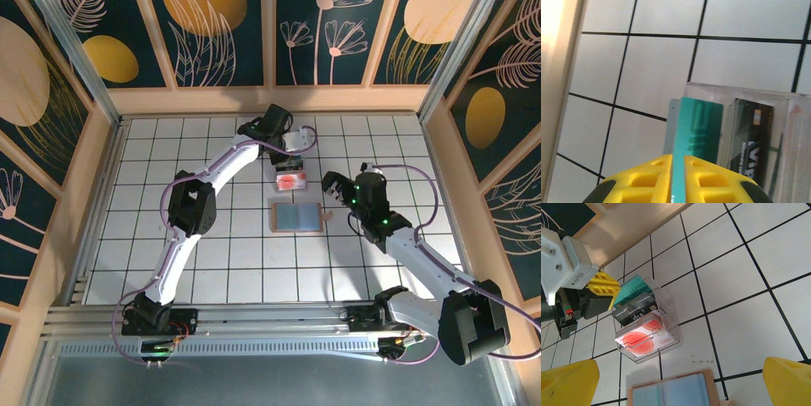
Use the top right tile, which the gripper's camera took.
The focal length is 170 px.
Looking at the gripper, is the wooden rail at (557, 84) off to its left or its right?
left
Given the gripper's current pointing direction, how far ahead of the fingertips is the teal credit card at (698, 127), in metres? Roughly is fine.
0.03 m
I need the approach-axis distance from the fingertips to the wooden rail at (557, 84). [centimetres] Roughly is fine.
20 cm
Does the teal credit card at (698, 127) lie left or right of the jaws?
right
